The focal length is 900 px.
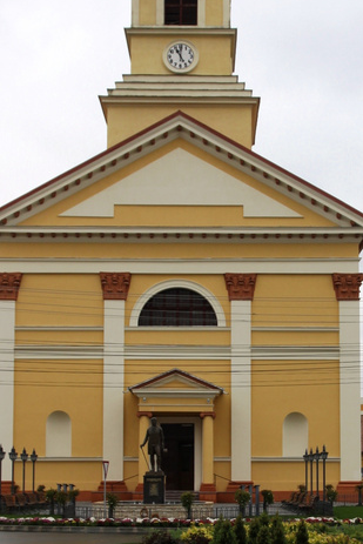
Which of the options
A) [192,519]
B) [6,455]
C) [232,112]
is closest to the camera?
[192,519]

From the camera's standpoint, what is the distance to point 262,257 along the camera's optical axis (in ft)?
124

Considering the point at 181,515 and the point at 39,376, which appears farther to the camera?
the point at 39,376

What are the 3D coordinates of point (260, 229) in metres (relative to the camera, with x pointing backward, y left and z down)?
(-37.76, -3.26, -1.72)

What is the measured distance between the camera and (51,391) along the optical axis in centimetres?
3707

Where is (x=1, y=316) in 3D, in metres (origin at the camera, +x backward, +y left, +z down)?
(-37.84, 7.37, 1.88)

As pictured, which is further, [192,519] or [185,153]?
[185,153]

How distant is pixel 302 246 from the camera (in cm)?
3799

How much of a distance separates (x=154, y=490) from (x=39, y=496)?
4406 millimetres

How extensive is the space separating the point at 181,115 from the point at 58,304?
9321 millimetres

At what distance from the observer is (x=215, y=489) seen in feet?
115

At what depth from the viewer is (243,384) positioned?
1452 inches

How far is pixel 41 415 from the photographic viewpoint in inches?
1455

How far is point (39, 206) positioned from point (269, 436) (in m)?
13.4

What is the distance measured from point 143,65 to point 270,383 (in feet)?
55.0

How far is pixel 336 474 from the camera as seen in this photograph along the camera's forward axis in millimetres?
36225

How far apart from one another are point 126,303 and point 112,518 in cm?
1222

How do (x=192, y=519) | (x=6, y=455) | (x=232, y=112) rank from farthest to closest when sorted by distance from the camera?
(x=232, y=112), (x=6, y=455), (x=192, y=519)

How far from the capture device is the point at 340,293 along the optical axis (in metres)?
37.6

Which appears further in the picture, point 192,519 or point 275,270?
point 275,270

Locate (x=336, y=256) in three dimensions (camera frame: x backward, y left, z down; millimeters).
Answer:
(-37841, -6485, -632)

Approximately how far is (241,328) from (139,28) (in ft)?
51.3

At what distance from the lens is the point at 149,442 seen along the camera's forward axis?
1265 inches
